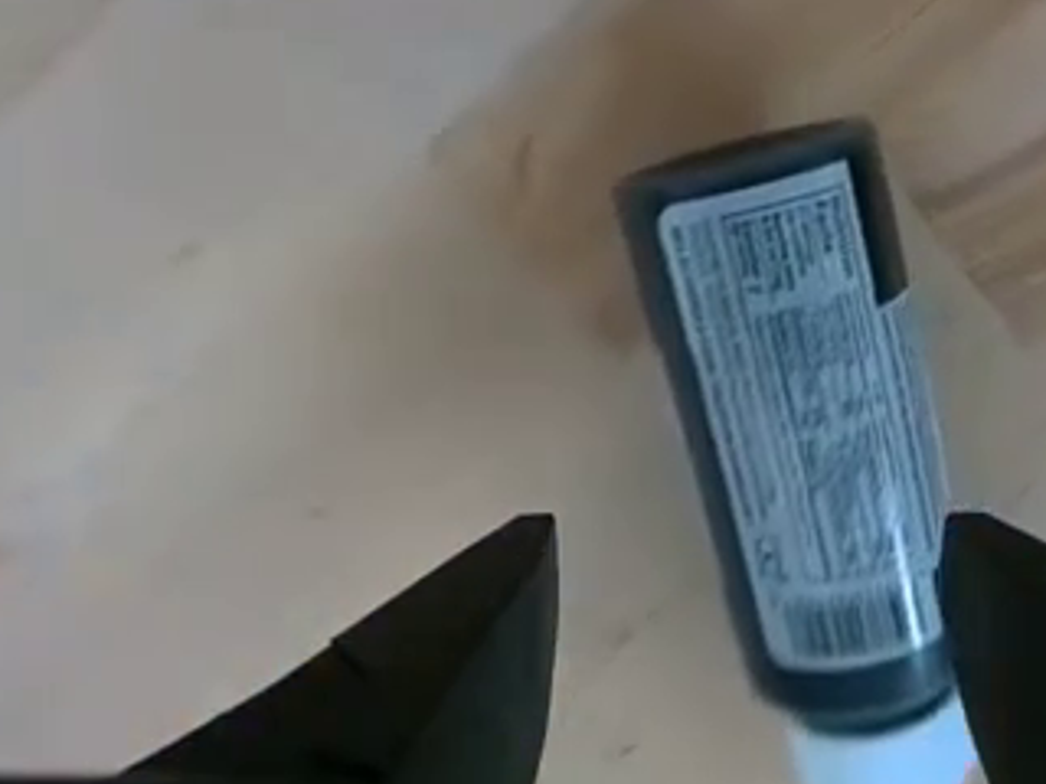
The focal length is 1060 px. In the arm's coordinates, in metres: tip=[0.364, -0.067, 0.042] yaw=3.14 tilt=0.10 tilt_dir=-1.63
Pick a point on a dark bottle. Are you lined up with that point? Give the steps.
Dark bottle: pixel (799, 468)
Going straight down, the gripper lands at: (740, 469)
Offset right in the picture ~ 0.007 m
Offset up in the picture ~ 0.001 m
Picture right, in the arm's axes = (cos(yaw), sin(yaw)) = (cos(3.14), sin(3.14)) = (-1.000, 0.002)
Picture up, in the arm's axes = (-sin(yaw), cos(yaw)) = (-0.002, -1.000)
Move = offset right * picture right + offset up * picture up = 0.007 * (-1.000, 0.002) + 0.001 * (-0.002, -1.000) = (-0.007, -0.001) m
Goal = tip + move = (0.364, -0.067) + (-0.007, -0.001) = (0.357, -0.068) m
Distance to move = sqrt((-0.007)**2 + (-0.001)**2) = 0.007 m
Lined up (within 0.02 m)? 0.007 < 0.02, so yes
